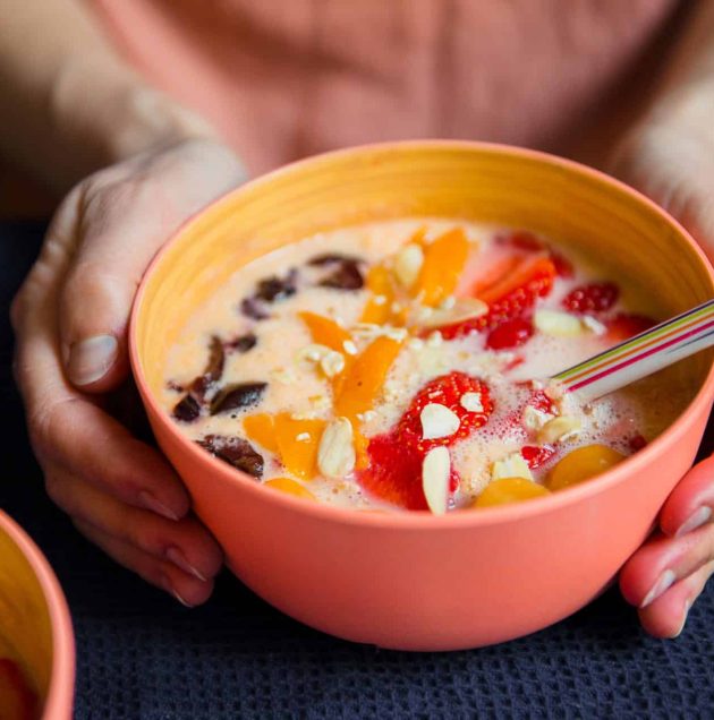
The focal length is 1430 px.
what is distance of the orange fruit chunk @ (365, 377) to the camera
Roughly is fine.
0.35 m.
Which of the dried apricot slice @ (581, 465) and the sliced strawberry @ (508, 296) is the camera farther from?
The sliced strawberry.
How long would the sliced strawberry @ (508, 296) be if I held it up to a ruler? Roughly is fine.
0.03 m.
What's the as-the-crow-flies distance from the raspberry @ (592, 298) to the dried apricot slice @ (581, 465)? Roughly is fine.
0.07 m.
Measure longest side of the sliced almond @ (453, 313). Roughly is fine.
0.02 m.
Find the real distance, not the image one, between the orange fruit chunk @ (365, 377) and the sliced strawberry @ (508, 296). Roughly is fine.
0.05 m.
